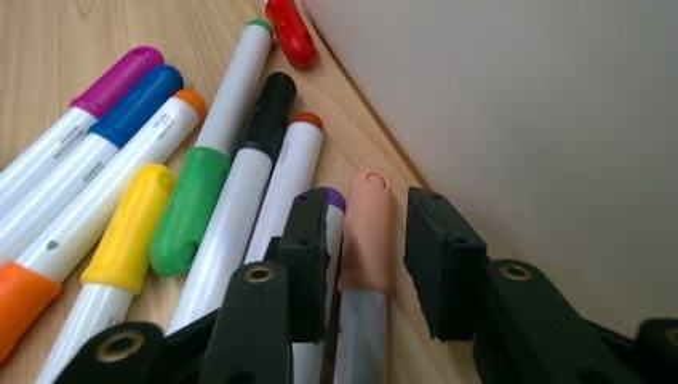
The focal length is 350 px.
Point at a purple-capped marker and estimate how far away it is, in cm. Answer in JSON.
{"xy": [50, 148], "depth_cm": 13.2}
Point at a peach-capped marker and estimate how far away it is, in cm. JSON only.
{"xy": [365, 276], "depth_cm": 10.8}
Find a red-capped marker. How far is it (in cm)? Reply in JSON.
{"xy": [295, 40], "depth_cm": 17.0}
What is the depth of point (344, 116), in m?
0.164
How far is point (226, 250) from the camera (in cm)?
11.3
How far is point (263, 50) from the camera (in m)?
0.170
